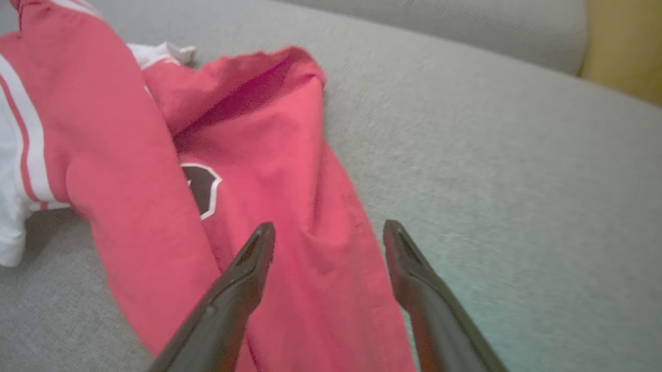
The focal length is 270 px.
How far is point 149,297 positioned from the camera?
4.16 inches

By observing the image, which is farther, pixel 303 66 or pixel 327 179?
pixel 303 66

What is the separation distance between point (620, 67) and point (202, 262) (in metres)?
0.535

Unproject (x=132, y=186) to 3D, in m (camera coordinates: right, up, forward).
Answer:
(-0.093, 0.000, 0.124)

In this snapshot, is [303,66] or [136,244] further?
[303,66]

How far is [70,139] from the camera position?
0.469ft

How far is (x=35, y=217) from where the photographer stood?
0.157 m

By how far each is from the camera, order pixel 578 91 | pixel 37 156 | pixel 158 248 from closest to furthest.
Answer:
1. pixel 158 248
2. pixel 37 156
3. pixel 578 91

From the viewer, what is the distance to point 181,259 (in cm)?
10.9

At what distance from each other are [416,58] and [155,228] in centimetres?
24.7

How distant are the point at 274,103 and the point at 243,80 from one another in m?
0.024

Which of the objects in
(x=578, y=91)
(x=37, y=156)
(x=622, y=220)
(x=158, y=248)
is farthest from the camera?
(x=578, y=91)

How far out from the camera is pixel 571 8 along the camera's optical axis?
41.4 cm

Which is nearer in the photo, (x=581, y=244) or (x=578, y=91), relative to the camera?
(x=581, y=244)

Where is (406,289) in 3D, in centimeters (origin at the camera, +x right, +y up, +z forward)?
(2.2, -3.1, 7.8)

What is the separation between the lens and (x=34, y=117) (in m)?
0.151

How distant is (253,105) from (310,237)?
9.6cm

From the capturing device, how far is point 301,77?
0.183 meters

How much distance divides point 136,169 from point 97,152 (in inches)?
1.19

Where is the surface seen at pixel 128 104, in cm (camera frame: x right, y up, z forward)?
(-11.5, 4.6, 15.2)

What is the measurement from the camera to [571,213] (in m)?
0.164

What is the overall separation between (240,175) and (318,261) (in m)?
0.070

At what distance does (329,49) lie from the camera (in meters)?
0.256
